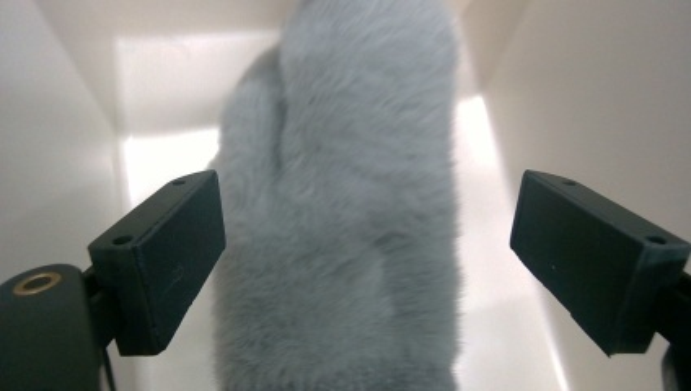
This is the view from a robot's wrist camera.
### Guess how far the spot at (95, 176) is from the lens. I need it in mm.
162 mm

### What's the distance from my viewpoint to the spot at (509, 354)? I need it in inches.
7.4 in

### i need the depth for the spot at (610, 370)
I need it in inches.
7.2 in

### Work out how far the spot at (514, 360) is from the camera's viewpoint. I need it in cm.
18.9 cm

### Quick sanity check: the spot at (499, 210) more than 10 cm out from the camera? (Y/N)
Y

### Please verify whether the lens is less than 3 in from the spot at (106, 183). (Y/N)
N

